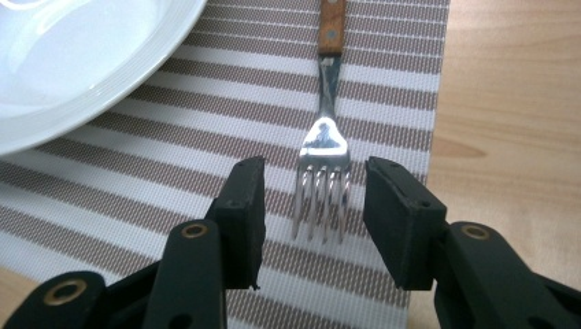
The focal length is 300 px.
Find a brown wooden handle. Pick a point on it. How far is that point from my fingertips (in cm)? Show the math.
Where the fingertips would meet: pixel (313, 187), depth ≈ 11.2 cm
Brown wooden handle: pixel (332, 30), depth ≈ 16.7 cm
Ahead = object depth − fingertip depth = 16.7 − 11.2 = 5.5 cm
Right of the fingertips ≈ 1.5 cm
Down from the fingertips ≈ -8.4 cm
Straight-line distance = √(ahead² + right² + down²) = √(5.5² + 1.5² + (-8.4)²) = 10.2 cm
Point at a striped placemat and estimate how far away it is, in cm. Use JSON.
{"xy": [102, 188], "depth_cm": 15.6}
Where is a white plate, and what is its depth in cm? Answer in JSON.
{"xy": [84, 47], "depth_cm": 19.6}
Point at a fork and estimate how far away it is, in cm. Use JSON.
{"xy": [324, 163], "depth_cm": 13.9}
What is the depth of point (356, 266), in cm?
12.2
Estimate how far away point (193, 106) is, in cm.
16.9
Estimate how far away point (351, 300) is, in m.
0.117
